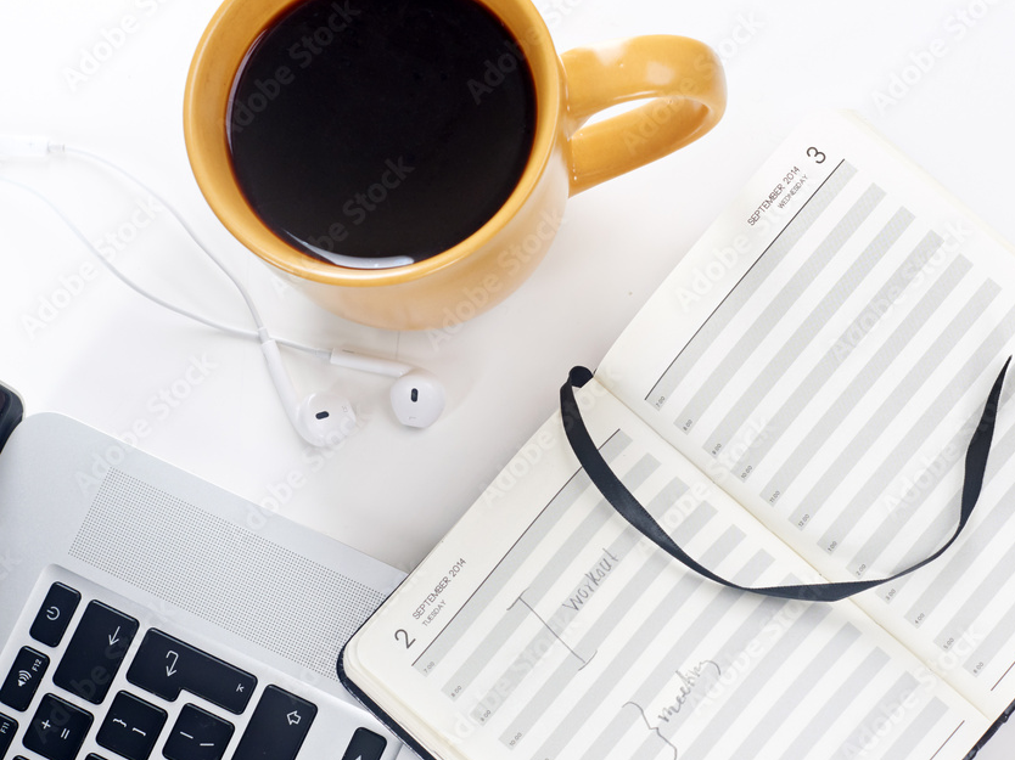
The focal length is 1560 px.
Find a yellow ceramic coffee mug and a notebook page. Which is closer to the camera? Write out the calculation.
Yellow ceramic coffee mug: pixel (539, 161), depth ≈ 33.8 cm
Notebook page: pixel (662, 699), depth ≈ 40.0 cm
Compare the depths: 33.8 < 40.0
Answer: yellow ceramic coffee mug
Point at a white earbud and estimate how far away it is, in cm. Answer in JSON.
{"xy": [407, 387], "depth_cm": 41.2}
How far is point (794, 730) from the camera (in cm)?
40.1
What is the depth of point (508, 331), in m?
0.420
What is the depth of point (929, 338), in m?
0.405
